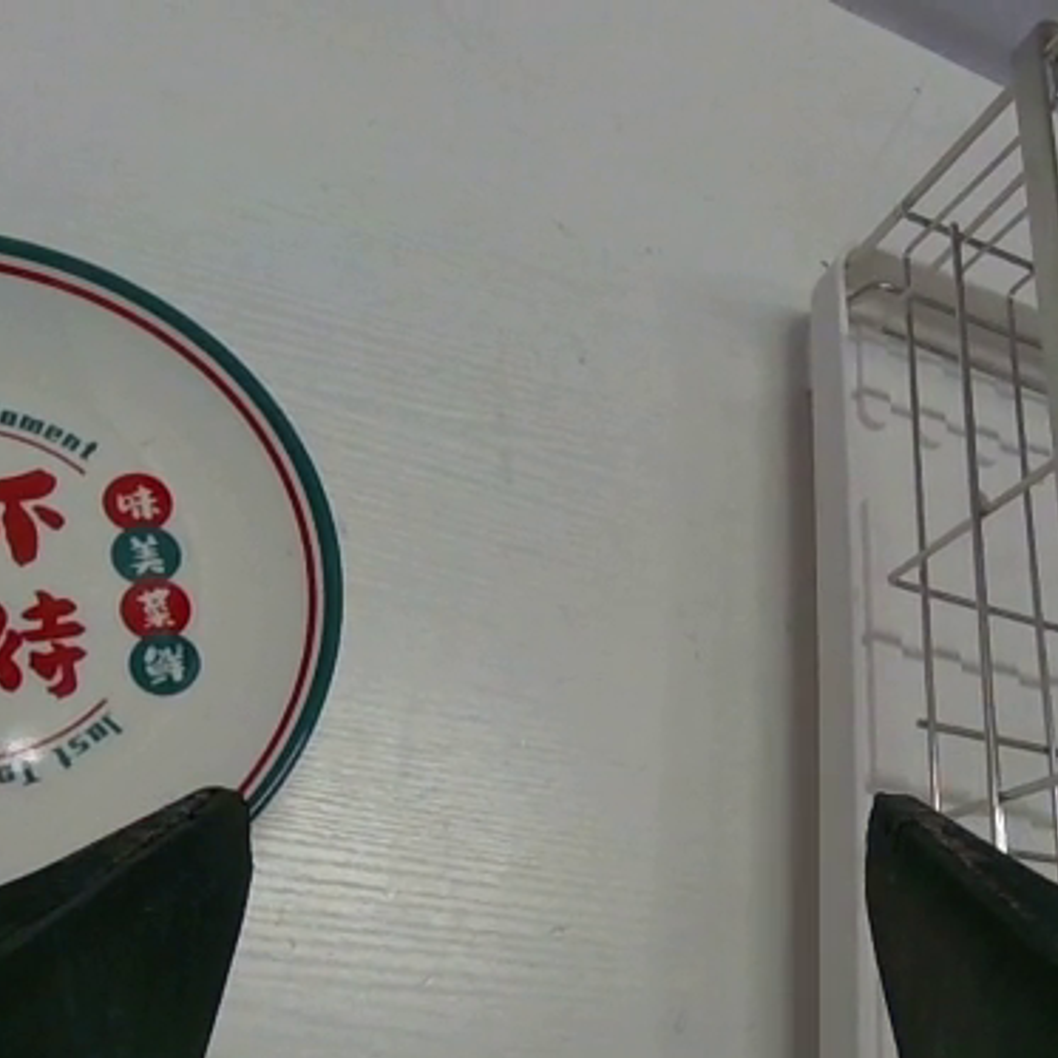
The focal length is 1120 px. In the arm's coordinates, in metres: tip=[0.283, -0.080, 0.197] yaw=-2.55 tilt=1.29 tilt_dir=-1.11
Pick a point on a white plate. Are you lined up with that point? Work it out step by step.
White plate: at (24, 574)
Where the gripper would land if lowered vertically: (299, 977)
Gap right in the image ~ -0.086 m
Gap up in the image ~ 0.102 m
Image right, in the arm's axes = (cos(yaw), sin(yaw)) = (cos(-2.55), sin(-2.55)) = (-0.830, -0.558)
Image up, in the arm's axes = (-sin(yaw), cos(yaw)) = (0.558, -0.830)
Move = gap right * image right + gap up * image up = -0.086 * (-0.830, -0.558) + 0.102 * (0.558, -0.830) = (0.128, -0.037) m
Goal = tip + move = (0.283, -0.080) + (0.128, -0.037) = (0.411, -0.117) m
Distance to move = sqrt(0.128**2 + (-0.037)**2) = 0.133 m
Lined up (within 0.02 m)? 0.133 >= 0.02, so no
